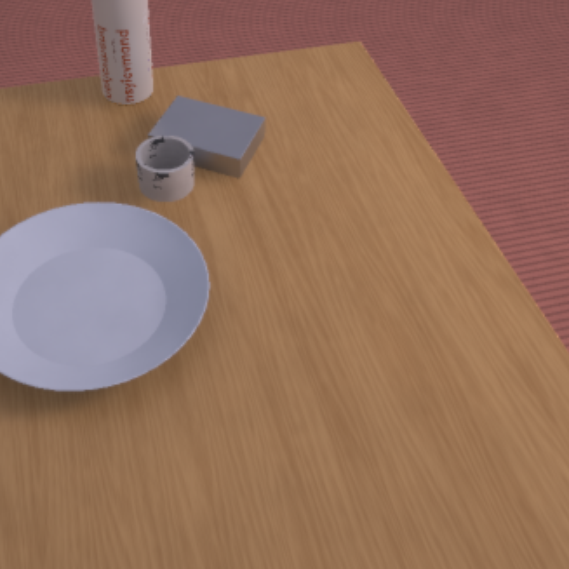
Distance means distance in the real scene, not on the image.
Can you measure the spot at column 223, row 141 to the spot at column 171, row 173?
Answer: 7.3 centimeters
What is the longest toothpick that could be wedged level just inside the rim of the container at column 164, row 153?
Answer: 4.4 centimeters
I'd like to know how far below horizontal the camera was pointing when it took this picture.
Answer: 49°
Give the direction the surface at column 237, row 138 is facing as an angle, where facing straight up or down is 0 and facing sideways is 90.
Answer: 0°
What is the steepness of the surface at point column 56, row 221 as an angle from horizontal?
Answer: 32°
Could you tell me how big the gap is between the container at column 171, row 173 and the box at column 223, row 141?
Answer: 0.5 centimeters
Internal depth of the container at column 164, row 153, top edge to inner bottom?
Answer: 3.2 centimeters
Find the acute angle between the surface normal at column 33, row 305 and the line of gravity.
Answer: 0°
